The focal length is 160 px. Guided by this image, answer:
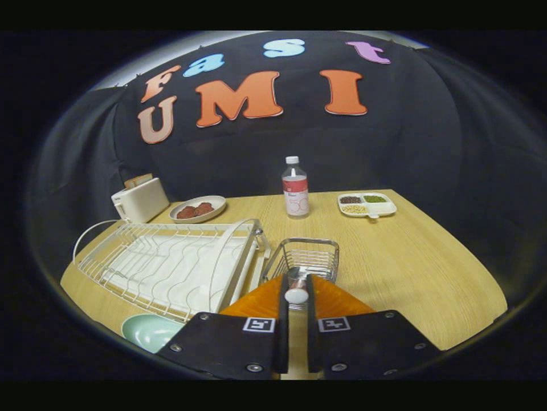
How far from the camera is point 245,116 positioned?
55.2 cm

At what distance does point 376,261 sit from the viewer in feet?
0.799

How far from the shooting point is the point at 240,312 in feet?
0.264

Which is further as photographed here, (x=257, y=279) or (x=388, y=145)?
(x=388, y=145)

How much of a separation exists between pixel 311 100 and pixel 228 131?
1.177 ft

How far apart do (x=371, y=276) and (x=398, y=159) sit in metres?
0.588

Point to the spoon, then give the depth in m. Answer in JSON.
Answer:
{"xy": [296, 295], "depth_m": 0.095}

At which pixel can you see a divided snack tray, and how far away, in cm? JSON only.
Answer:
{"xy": [367, 205], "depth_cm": 41.7}

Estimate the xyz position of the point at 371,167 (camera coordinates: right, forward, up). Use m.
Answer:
(0.409, 0.556, 0.160)

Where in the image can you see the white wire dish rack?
[167,265]

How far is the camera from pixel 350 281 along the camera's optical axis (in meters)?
0.221

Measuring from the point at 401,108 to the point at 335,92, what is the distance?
1.075ft

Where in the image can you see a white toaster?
(139, 200)

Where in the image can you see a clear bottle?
(294, 188)

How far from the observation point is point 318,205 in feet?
1.587

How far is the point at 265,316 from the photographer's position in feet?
0.252

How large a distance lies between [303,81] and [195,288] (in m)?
0.727

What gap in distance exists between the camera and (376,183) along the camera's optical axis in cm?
57.6

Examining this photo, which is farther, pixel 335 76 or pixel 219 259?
pixel 335 76

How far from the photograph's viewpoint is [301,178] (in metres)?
0.386

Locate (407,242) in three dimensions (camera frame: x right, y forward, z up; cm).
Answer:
(30.4, 25.9, -8.7)

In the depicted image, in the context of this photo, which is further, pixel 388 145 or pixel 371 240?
pixel 388 145

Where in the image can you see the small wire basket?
(305, 258)
